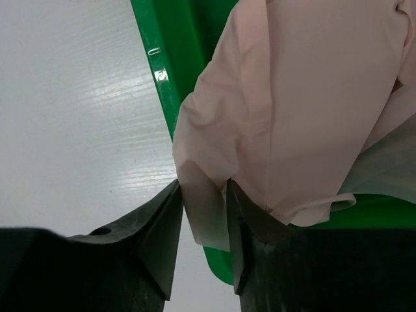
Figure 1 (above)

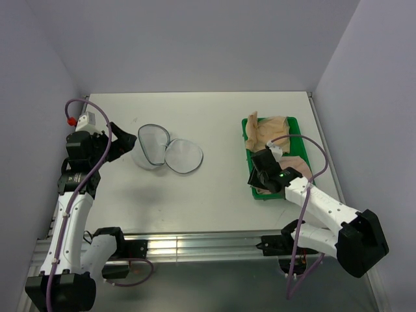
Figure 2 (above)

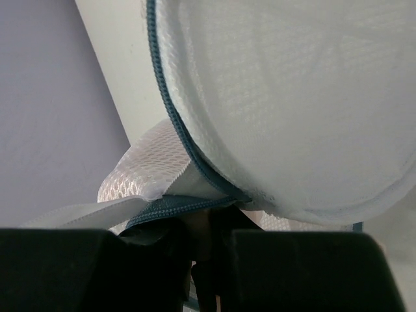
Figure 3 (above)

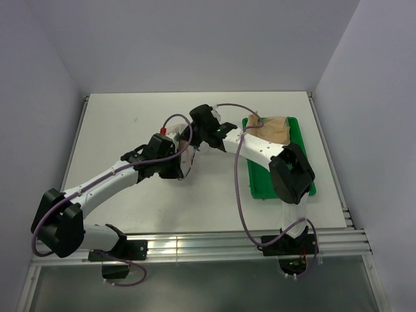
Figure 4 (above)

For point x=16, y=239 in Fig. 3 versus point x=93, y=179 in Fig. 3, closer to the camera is point x=16, y=239 in Fig. 3.
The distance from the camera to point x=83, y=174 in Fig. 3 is 22.7 inches.
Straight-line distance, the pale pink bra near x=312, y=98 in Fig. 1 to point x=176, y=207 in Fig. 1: 3.9 inches.
